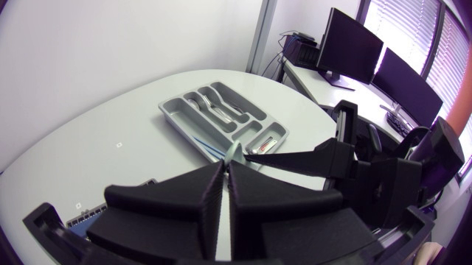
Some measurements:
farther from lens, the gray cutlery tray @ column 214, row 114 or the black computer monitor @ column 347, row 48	The black computer monitor
